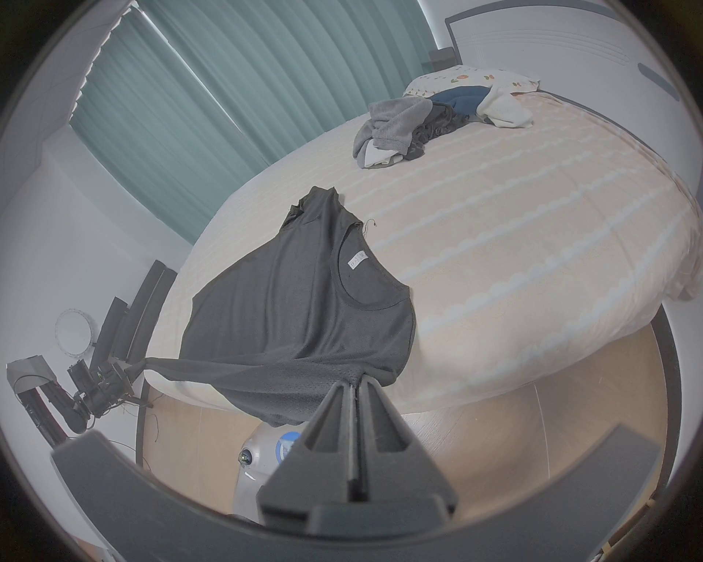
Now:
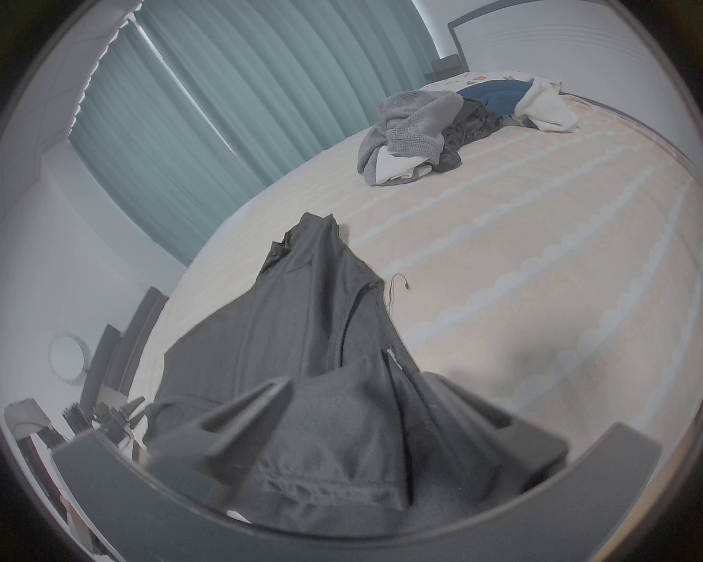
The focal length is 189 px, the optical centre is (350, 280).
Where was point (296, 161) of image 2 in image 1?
[299, 141]
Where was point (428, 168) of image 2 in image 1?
[400, 157]
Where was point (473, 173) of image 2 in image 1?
[428, 161]
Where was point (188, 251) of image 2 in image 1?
[191, 228]
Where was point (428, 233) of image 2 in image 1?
[391, 198]
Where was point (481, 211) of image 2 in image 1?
[424, 185]
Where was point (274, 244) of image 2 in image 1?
[292, 206]
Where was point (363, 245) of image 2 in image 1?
[353, 205]
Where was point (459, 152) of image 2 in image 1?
[426, 145]
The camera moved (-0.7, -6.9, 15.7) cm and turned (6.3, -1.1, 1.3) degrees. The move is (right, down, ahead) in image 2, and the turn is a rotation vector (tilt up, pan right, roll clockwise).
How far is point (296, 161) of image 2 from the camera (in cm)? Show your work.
In image 1: (299, 141)
Lens distortion: too large to triangulate
Estimated depth ≈ 131.1 cm
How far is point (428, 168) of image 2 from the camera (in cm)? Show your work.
In image 1: (400, 157)
Lens distortion: too large to triangulate
Estimated depth ≈ 27.3 cm
